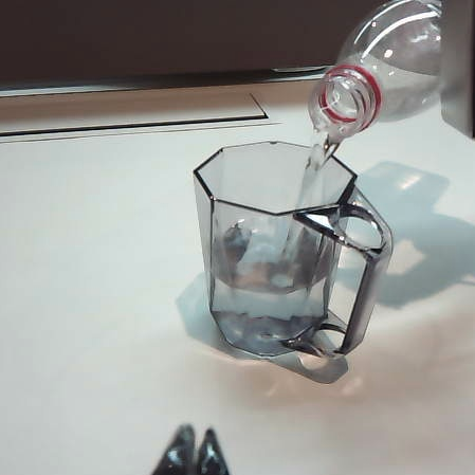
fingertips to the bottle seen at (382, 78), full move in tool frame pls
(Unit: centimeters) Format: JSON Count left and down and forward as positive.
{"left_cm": -7.9, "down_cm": -3.8, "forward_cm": 20.2}

